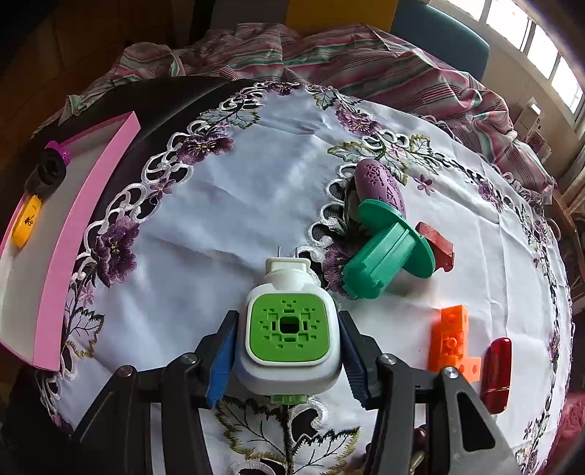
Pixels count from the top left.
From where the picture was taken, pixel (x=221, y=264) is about 15.1 cm away.
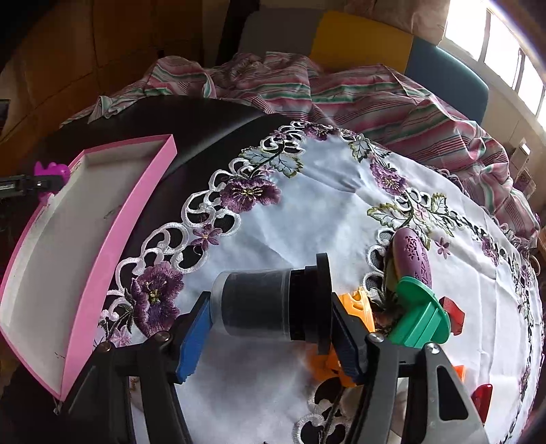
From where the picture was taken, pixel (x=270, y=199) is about 20.9 cm away.
